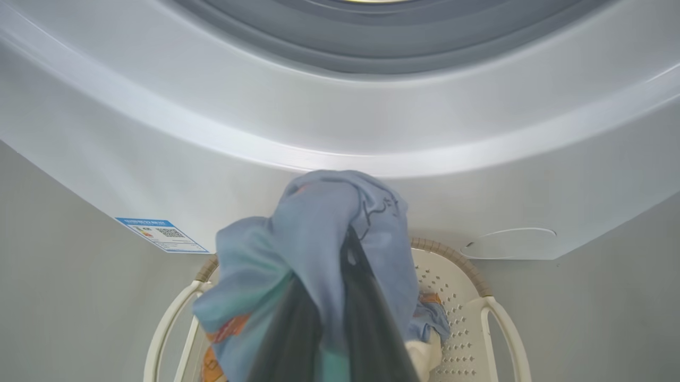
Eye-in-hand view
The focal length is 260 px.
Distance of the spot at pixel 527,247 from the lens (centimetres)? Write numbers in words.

thirty-four centimetres

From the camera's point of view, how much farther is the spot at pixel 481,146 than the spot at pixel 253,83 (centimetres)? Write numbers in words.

three centimetres

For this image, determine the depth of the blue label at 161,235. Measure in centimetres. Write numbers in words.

thirty-three centimetres

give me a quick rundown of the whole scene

The gripper is holding a bunched-up light blue garment with teal and orange areas over a cream laundry basket with holes in its side. Behind it is the silver front of what looks like a washer or dryer, with part of a round door at the top. The surface on either side is plain grey.

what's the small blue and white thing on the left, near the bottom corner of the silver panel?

a sticker label

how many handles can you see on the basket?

two

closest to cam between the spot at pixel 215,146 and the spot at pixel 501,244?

the spot at pixel 215,146

